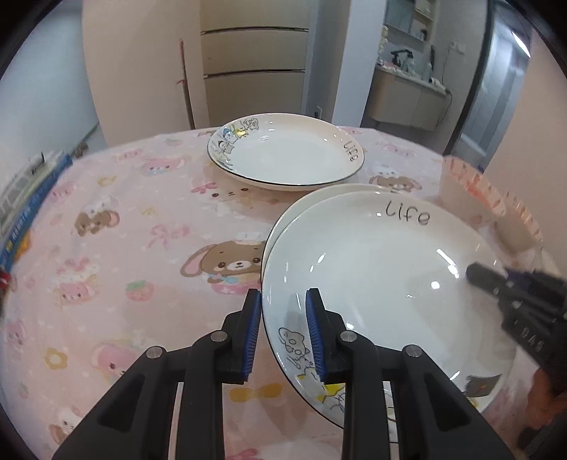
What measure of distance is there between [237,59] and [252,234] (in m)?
1.04

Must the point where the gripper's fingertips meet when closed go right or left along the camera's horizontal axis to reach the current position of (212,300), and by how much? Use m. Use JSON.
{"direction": "left", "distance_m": 0.055}

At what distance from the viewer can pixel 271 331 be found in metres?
0.10

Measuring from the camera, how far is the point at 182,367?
0.06 metres

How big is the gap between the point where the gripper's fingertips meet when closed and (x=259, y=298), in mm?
26

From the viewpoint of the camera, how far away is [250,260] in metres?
0.18

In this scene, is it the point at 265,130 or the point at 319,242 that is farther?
the point at 265,130

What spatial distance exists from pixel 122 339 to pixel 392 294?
221 millimetres

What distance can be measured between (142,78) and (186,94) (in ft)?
1.40

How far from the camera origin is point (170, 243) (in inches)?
7.36

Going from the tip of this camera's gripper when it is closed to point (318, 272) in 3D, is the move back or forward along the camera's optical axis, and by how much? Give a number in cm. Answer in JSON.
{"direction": "forward", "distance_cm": 2.4}

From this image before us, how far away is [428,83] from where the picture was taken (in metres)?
1.13

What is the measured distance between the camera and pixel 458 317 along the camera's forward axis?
0.13 metres

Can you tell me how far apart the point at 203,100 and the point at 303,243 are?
4.455 feet

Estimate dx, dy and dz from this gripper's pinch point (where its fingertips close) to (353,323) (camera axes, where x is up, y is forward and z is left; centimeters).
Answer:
(-2.4, 0.7, -4.9)

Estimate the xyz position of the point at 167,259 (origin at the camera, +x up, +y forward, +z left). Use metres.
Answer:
(-0.018, 0.176, 0.104)

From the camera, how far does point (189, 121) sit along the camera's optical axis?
1.17 m

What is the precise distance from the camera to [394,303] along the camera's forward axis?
15.0cm

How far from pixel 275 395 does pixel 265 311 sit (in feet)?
0.22

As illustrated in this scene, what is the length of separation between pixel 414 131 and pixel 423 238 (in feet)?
7.67

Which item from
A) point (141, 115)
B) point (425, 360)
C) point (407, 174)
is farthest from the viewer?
point (141, 115)

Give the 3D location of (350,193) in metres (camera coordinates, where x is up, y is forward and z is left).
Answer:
(0.040, 0.181, -0.059)

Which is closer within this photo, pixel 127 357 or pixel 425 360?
pixel 425 360

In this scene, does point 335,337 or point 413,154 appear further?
point 413,154

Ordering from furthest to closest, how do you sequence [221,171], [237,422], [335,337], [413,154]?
1. [413,154]
2. [221,171]
3. [237,422]
4. [335,337]

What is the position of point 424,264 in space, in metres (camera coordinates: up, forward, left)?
(-0.023, 0.167, -0.128)
